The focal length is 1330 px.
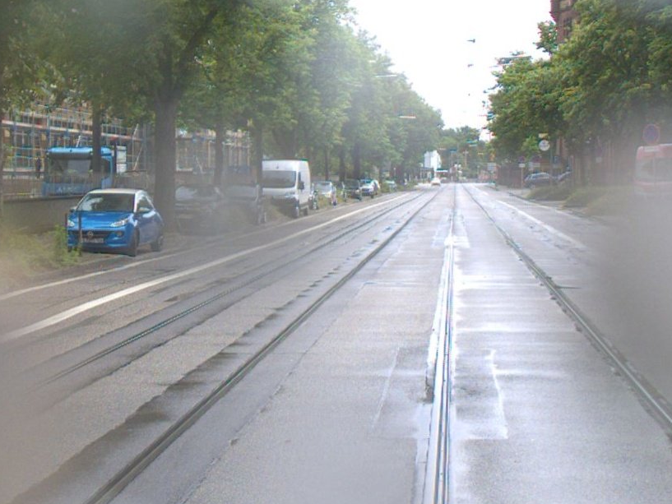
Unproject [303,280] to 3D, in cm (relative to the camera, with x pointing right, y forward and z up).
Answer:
(-51, 2033, -42)

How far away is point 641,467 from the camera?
7261mm

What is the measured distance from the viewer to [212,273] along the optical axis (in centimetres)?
2273

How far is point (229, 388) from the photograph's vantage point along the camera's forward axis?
10.1 metres

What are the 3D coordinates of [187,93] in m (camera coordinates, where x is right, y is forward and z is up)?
(-5.08, 44.80, 5.13)

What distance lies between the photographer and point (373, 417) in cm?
870

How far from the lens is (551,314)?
15.3 meters

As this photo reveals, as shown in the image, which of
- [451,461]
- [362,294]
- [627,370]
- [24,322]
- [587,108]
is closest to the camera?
[451,461]

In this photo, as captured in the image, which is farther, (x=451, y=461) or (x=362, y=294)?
(x=362, y=294)

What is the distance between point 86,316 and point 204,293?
2.84 metres

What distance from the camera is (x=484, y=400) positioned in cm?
935

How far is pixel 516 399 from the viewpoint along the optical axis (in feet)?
30.8

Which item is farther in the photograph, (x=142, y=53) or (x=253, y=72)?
(x=253, y=72)

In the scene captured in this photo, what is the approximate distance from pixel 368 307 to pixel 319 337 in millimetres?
3089

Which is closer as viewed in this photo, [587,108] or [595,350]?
[595,350]

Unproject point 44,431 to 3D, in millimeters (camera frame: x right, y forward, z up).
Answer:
(-1848, 8337, -1081)

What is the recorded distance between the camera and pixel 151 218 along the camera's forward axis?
3139 cm

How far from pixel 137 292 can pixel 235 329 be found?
18.1ft

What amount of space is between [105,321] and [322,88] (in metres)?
53.6

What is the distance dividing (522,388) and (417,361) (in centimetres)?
159

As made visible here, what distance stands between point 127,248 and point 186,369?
19.2m

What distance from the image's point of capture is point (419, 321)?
14.6m

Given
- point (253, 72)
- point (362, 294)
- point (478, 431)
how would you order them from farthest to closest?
point (253, 72) > point (362, 294) > point (478, 431)
